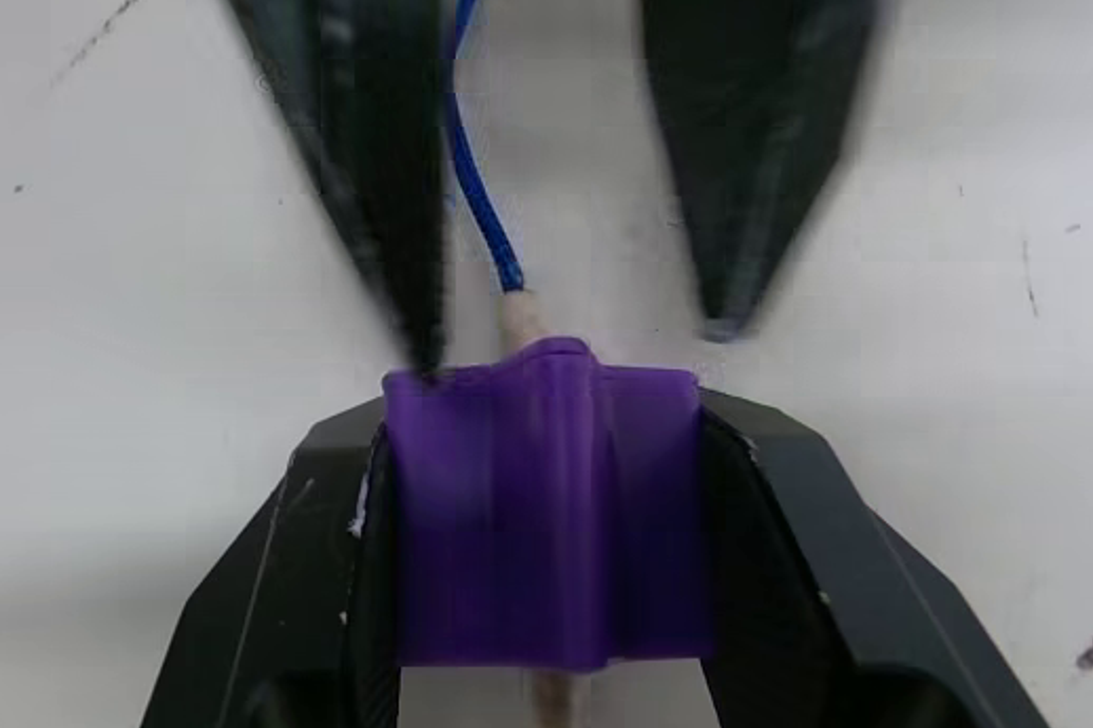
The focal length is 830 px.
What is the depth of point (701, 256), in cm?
7.3
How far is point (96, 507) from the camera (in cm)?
9.7
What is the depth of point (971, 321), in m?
0.109
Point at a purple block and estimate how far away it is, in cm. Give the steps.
Pixel: (547, 463)
Edge pixels: (538, 343), (559, 668)
Size in pixels = sqrt((559 - 538)^2 + (668 - 343)^2) = 326 px
Physical size: about 3.0 cm
Distance from the camera = focal length * physical size / size in pixels = 830 * 3.0 / 326 = 7.6 cm
